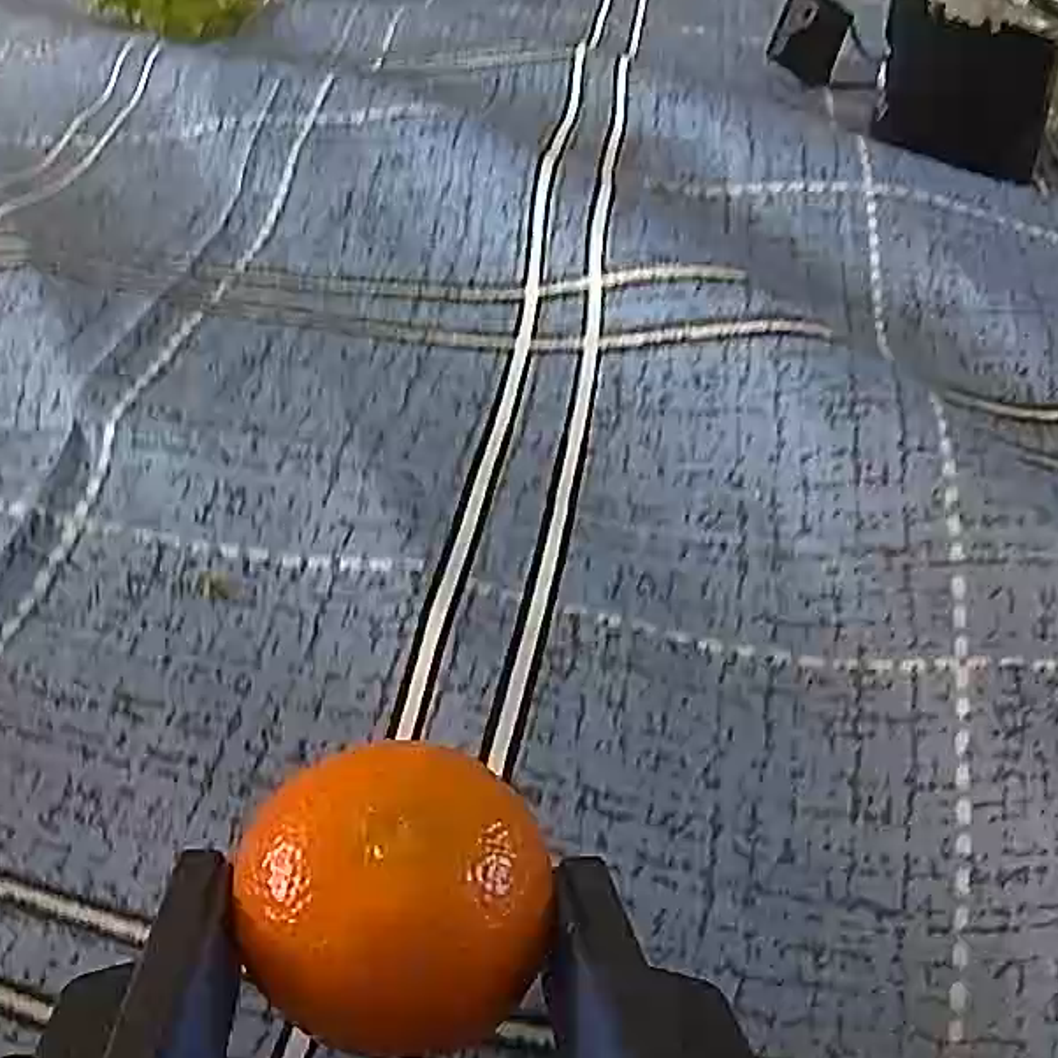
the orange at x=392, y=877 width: 32mm.
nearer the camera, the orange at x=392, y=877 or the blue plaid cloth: The orange.
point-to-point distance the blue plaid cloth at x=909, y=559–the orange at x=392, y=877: 119mm.
